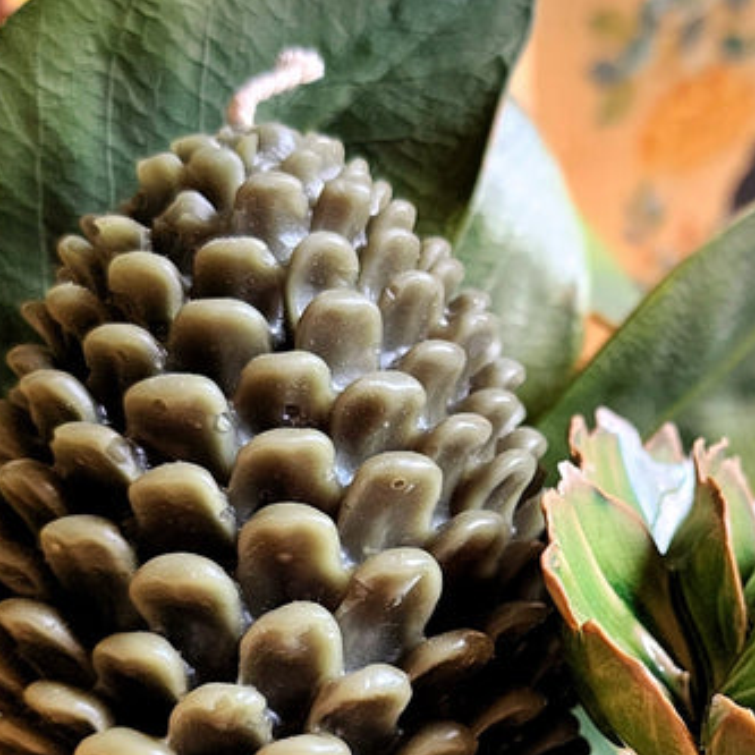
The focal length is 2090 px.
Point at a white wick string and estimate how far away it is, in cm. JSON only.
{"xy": [275, 82], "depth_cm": 25.3}
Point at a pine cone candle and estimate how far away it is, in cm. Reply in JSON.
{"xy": [273, 649], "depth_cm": 20.4}
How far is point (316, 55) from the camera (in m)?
0.264
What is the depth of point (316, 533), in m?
0.205
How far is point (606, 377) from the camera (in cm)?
28.4
